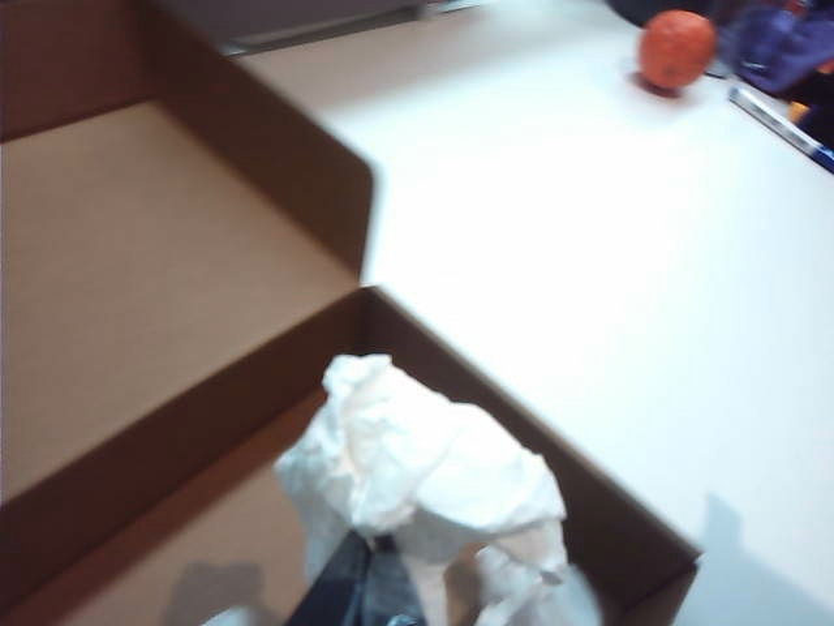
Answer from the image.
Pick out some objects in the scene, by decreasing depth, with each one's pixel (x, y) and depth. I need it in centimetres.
1. purple object: [774, 48]; 68.1 cm
2. orange fruit: [676, 47]; 58.7 cm
3. brown cardboard box: [184, 247]; 27.8 cm

